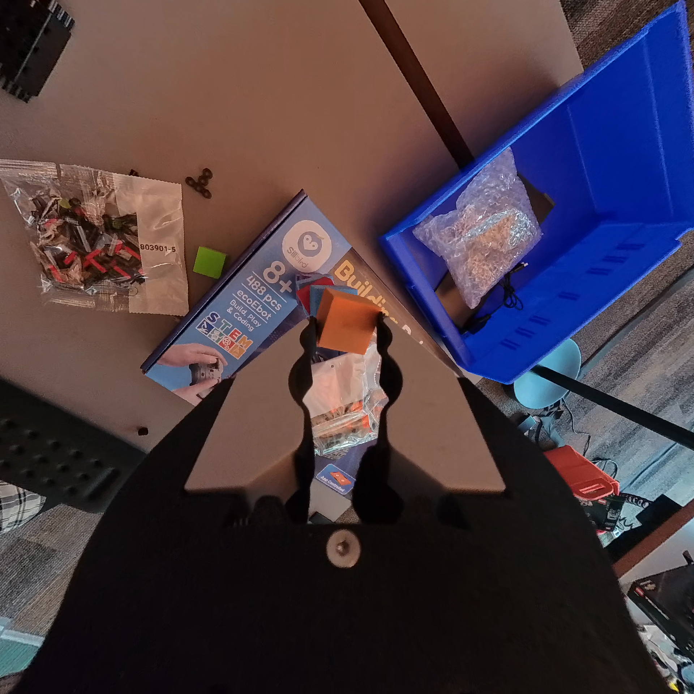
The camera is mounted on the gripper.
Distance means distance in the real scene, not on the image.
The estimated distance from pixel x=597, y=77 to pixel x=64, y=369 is 633 mm.
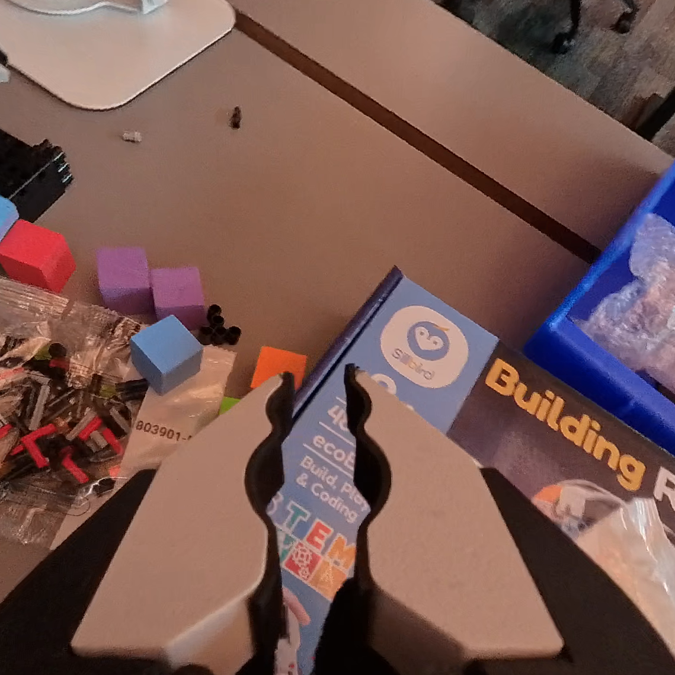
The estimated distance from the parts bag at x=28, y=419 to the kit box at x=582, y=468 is 269 mm.
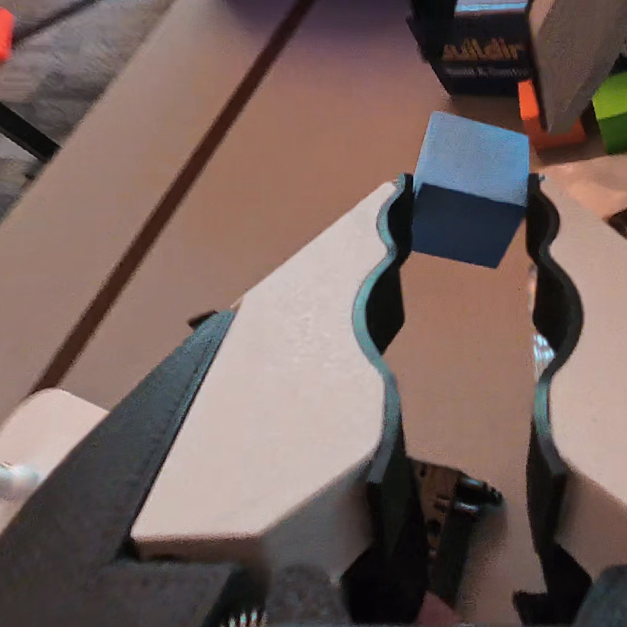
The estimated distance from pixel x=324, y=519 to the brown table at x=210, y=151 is 393 mm.
